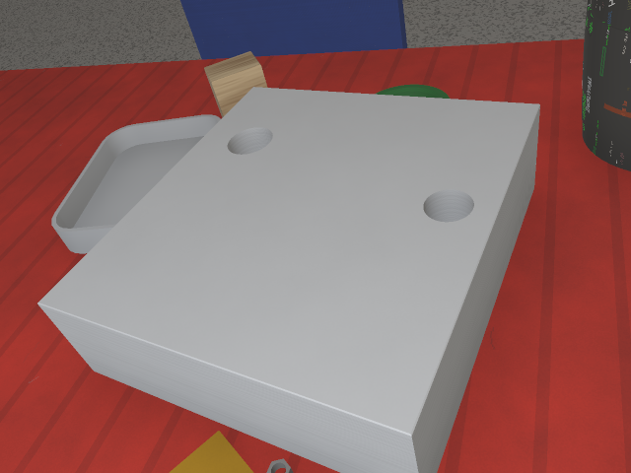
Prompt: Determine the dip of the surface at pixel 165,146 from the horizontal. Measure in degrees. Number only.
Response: 1

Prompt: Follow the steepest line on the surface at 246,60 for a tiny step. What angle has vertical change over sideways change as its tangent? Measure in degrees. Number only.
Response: 0

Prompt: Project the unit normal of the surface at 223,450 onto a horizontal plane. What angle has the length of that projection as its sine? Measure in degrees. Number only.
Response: 0

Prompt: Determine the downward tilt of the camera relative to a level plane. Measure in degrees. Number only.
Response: 41

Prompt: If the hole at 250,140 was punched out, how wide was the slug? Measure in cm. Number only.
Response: 3

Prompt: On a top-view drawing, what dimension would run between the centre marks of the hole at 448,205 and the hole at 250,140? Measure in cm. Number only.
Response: 14

